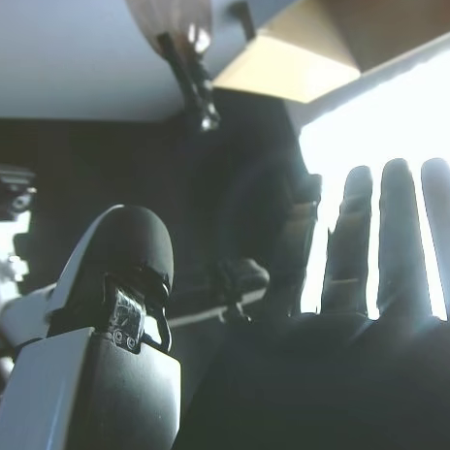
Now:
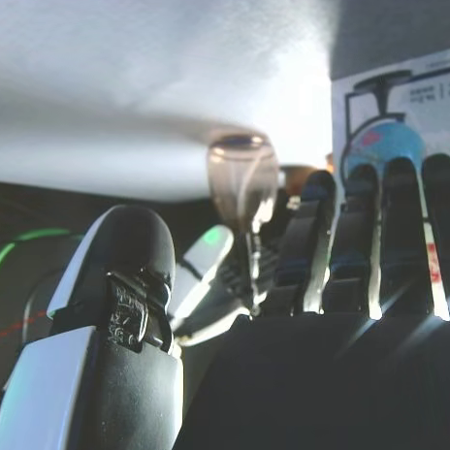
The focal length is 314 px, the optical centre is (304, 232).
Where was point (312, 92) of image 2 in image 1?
out of view
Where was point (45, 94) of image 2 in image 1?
out of view
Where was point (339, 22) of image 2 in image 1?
out of view
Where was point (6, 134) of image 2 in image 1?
out of view
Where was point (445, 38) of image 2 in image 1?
out of view
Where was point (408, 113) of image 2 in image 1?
out of view
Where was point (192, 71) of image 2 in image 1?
out of view
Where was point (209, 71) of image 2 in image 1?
out of view
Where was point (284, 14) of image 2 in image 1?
out of view
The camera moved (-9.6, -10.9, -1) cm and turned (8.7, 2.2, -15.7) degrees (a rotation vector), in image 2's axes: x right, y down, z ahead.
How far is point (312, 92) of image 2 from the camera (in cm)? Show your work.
In image 1: out of view, so can't triangulate
Depth by eye ≈ 25.4 cm
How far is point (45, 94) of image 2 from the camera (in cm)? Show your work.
In image 1: out of view, so can't triangulate
Depth by eye ≈ 24.4 cm
